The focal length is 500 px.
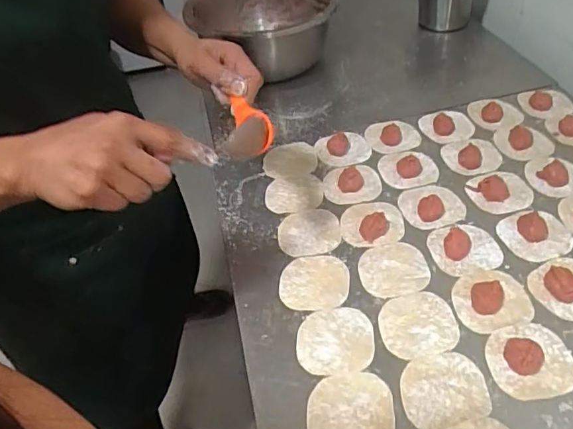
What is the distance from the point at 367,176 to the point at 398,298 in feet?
0.689

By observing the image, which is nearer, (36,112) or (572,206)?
(36,112)

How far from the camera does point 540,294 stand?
1.798ft

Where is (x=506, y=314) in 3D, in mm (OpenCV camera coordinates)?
(237, 108, 536)

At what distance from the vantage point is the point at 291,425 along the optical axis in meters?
0.487

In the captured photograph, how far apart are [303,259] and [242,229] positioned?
0.101 metres

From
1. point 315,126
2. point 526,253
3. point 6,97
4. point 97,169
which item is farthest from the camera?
point 315,126

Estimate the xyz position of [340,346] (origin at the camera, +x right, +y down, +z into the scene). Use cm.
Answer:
(5.8, 13.9, 53.7)

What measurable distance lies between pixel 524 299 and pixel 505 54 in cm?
48.5

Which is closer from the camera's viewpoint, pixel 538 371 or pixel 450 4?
pixel 538 371

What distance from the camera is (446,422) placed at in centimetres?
46.9

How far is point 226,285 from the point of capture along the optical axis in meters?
1.626

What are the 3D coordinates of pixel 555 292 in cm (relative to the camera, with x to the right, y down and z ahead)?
(29.4, 8.5, 54.1)

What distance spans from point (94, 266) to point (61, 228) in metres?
0.095

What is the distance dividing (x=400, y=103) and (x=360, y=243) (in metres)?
0.336

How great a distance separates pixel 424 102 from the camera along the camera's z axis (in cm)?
86.7

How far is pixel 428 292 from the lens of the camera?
571mm

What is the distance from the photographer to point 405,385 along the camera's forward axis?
498mm

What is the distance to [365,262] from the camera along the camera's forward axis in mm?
608

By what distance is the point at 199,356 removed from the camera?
4.748 ft

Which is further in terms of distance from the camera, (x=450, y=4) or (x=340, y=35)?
(x=340, y=35)

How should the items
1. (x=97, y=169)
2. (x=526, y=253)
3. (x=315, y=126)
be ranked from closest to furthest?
(x=97, y=169)
(x=526, y=253)
(x=315, y=126)

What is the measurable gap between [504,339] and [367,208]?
9.36 inches
